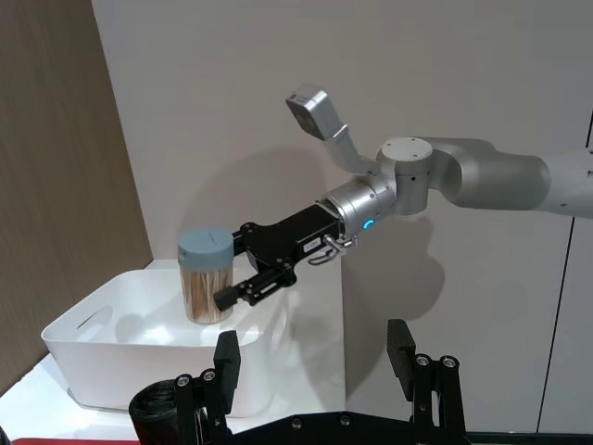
### The surface at [535, 130] is how far from the surface at [513, 274]? [inches]
13.1

### Find the real distance, not the image one, between the surface at [341, 85] and the surface at [318, 37]. [inches]
4.1

### Can you tell how far the surface at [513, 274] is from the camera? [inches]
33.6

### Give the depth of the surface at [535, 130] relative to the camera. [inches]
29.2

### Can you tell how far the surface at [131, 54] is from the camera? [inches]
30.2

### Please tell me the depth of the surface at [453, 79] as seen from the camera. [inches]
28.5

